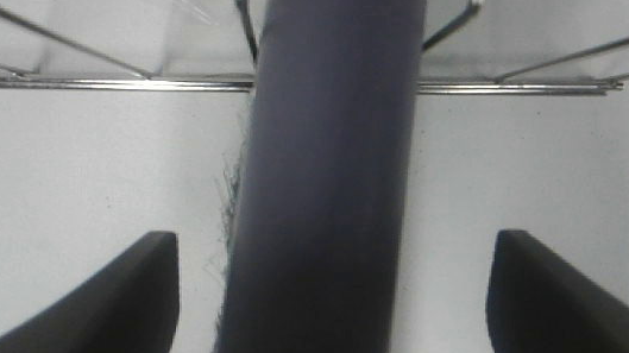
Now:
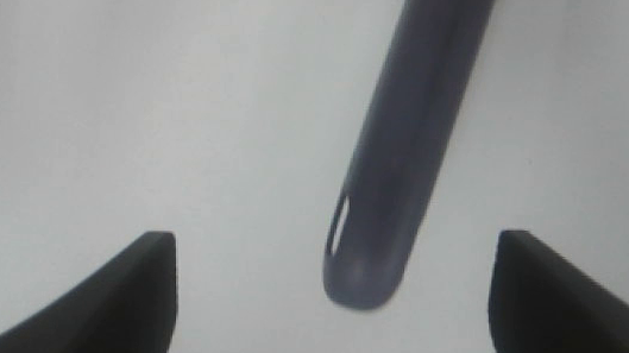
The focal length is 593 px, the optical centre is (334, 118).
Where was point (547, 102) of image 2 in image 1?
out of view
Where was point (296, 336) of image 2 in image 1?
out of view
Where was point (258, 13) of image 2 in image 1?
out of view
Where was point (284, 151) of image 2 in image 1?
out of view
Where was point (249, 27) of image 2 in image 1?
out of view
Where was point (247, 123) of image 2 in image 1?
out of view
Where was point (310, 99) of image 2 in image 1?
out of view
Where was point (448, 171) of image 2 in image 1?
out of view
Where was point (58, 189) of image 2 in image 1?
out of view
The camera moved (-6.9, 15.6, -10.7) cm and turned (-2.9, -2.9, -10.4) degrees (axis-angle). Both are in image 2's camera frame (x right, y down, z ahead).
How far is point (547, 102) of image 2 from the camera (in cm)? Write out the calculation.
Same point in image 1: out of view, so can't triangulate
Depth ≈ 31.9 cm
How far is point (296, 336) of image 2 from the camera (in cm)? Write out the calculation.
Same point in image 1: out of view, so can't triangulate
Depth ≈ 32.9 cm
